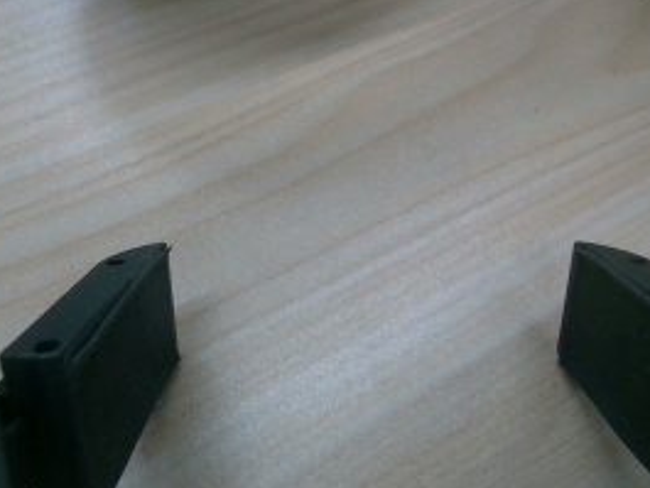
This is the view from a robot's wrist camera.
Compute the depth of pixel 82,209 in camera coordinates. Looks like 12.0 cm.
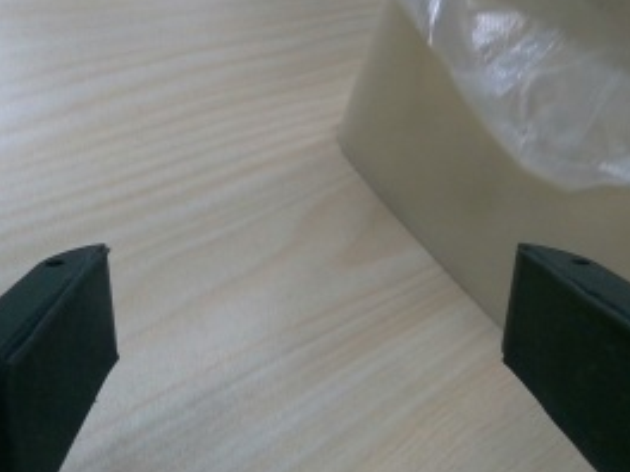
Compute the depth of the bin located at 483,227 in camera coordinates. Looks like 18.0 cm.
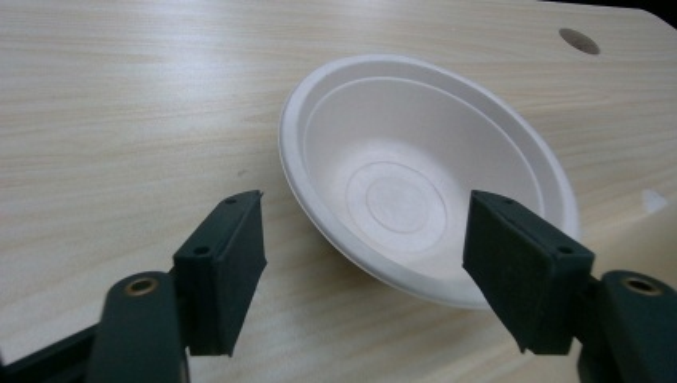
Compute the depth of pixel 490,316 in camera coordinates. Looks like 16.2 cm.
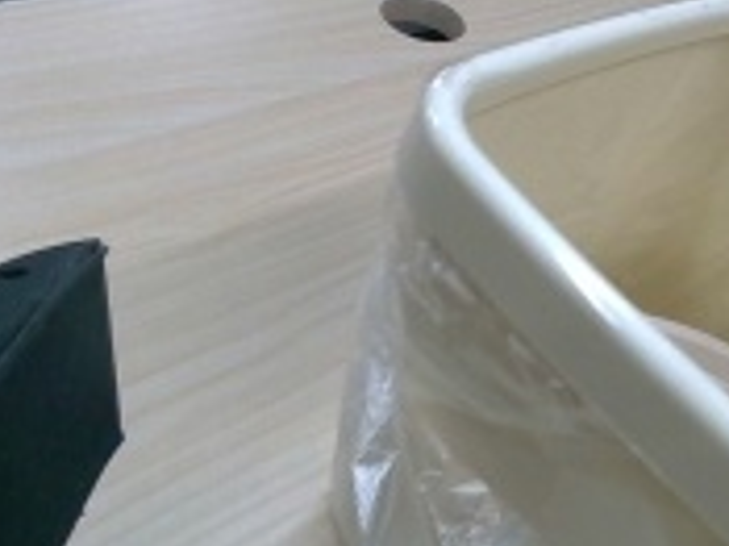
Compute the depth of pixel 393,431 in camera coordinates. Looks like 19.3 cm.
